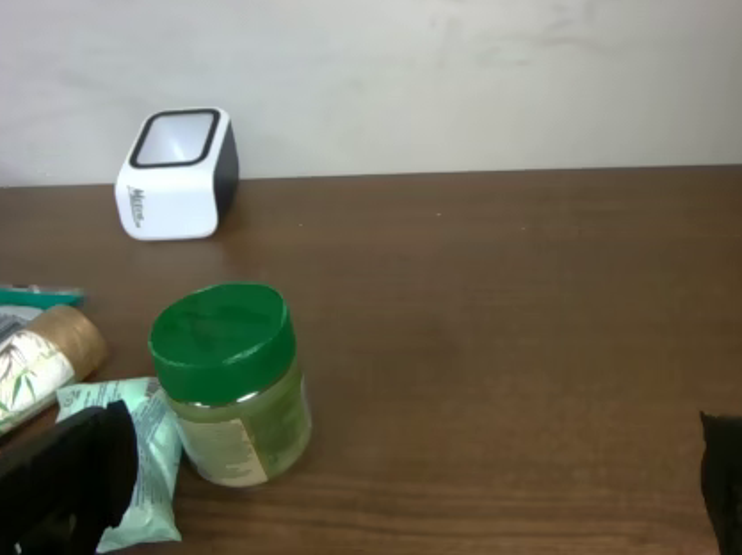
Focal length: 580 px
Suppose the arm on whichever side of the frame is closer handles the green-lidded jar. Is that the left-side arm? yes
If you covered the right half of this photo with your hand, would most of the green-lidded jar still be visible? yes
